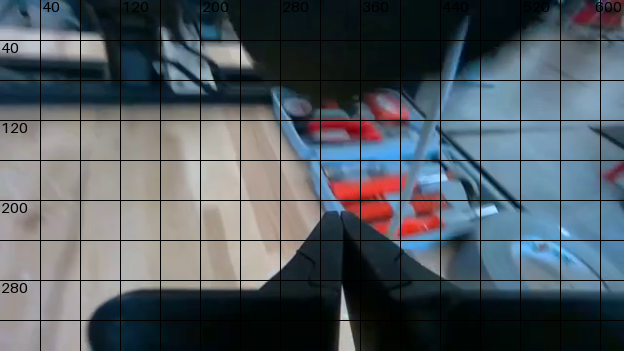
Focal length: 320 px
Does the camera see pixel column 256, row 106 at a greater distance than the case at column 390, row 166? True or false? true
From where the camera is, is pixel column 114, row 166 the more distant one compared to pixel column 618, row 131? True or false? false
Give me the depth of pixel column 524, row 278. about 23 centimeters
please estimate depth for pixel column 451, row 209 about 33 centimeters
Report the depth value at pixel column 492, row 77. about 337 centimeters
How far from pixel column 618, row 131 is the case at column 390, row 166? about 388 centimeters
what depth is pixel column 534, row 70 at about 387 centimeters
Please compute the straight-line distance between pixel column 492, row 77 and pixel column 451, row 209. about 371 centimeters
